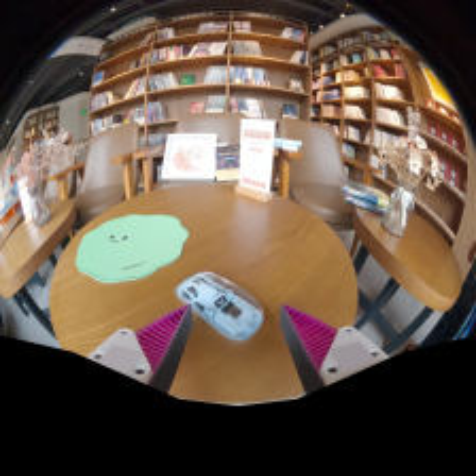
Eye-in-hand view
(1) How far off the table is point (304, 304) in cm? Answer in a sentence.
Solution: Its height is 0.0 cm.
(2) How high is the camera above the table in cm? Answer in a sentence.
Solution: It's 19.5 cm up.
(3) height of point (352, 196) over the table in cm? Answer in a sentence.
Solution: Its height is 2.9 cm.
